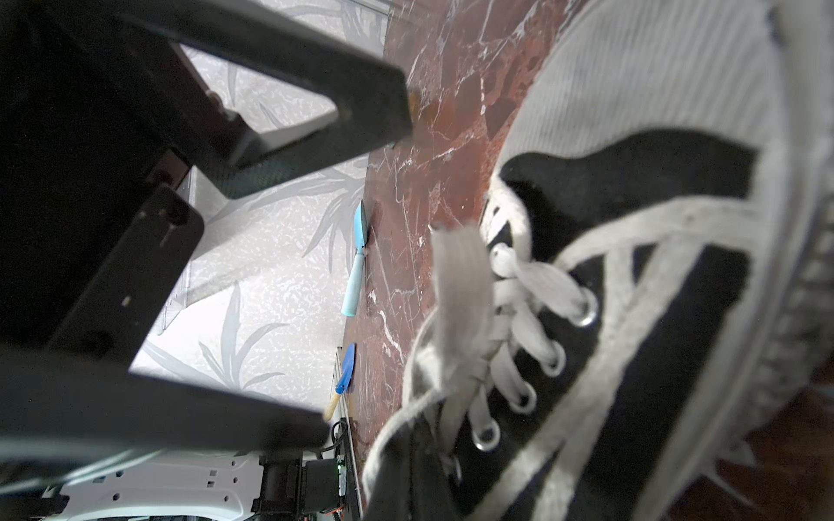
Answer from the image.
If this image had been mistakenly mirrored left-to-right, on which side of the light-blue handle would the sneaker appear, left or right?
left

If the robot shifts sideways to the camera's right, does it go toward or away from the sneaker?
toward

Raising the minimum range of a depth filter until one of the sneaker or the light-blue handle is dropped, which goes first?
the sneaker

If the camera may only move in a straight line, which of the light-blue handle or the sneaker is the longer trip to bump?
the light-blue handle

